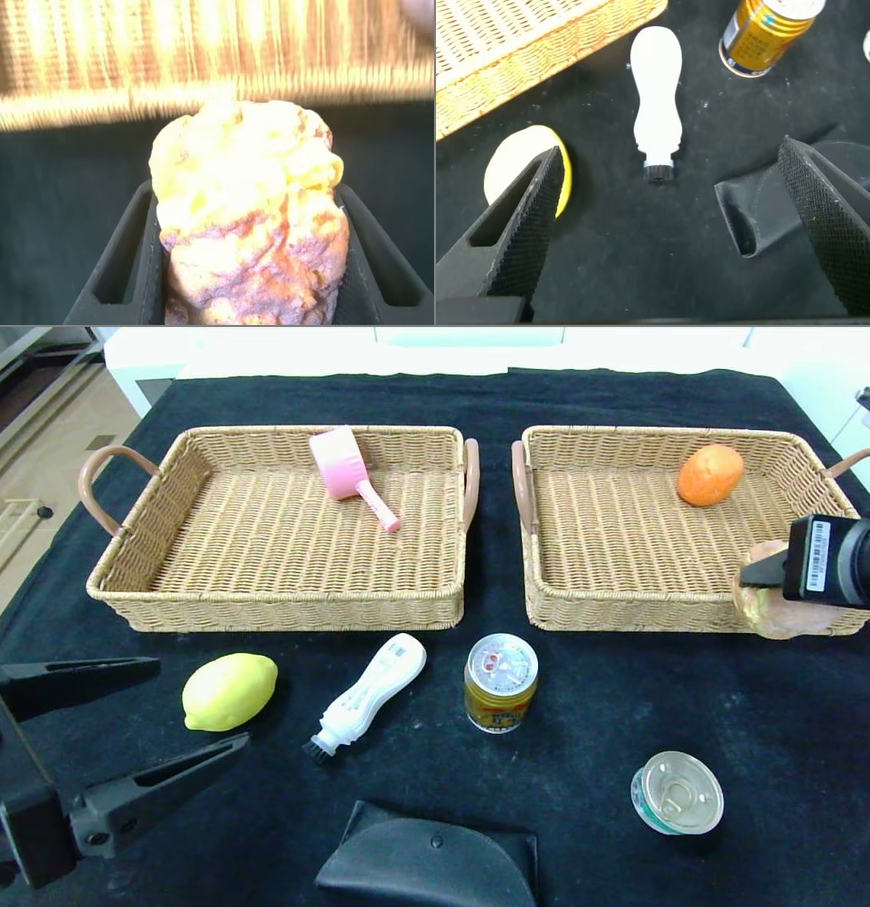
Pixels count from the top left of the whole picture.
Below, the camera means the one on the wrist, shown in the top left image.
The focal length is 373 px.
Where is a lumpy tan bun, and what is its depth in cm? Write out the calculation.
Location: (244, 259)
Endpoints: (164, 245), (348, 225)
Apparent size = sqrt((348 - 164)^2 + (245 - 225)^2) = 185 px
Physical size: about 4.6 cm
Depth = focal length * physical size / apparent size = 373 * 4.6 / 185 = 9.3 cm
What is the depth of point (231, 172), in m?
0.091
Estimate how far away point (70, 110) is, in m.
0.189
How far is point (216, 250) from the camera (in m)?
0.087
